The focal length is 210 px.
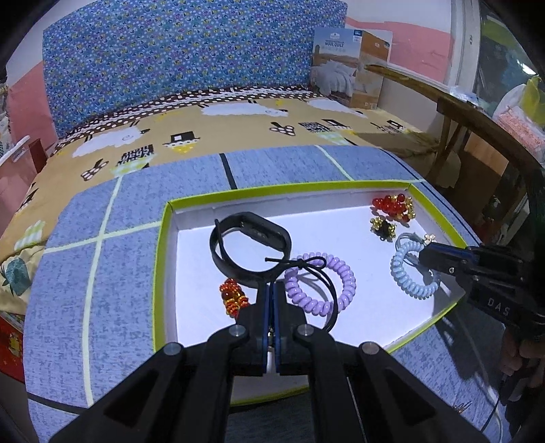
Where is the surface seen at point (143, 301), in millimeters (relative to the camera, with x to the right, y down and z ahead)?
(-95, 51, 132)

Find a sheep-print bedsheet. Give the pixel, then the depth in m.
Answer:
(238, 123), 0.609 m

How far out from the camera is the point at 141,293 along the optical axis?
0.445 ft

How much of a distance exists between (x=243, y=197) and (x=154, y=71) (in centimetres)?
118.2

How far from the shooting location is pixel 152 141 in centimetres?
49.6

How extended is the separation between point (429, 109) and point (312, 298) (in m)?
1.35

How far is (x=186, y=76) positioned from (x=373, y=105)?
3.775 ft

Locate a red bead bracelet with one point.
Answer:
[391, 204]

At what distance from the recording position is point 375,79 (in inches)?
35.23

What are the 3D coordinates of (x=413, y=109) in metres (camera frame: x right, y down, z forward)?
(0.875, -0.761, 0.886)

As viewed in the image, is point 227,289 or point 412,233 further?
point 412,233

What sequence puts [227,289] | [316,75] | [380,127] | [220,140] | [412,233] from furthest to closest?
[316,75] → [380,127] → [220,140] → [412,233] → [227,289]

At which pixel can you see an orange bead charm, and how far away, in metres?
(232, 297), 0.130 metres

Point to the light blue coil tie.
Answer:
(408, 272)

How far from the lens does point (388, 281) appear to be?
0.16 meters

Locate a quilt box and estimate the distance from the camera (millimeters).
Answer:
[351, 68], 827 millimeters

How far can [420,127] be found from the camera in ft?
2.92

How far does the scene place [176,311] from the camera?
0.13 meters

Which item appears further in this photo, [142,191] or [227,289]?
[142,191]

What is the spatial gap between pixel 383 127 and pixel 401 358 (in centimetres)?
96.7

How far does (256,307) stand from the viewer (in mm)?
95

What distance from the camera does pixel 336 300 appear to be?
13.0 centimetres

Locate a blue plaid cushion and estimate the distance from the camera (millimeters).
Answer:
[102,272], 141 millimeters
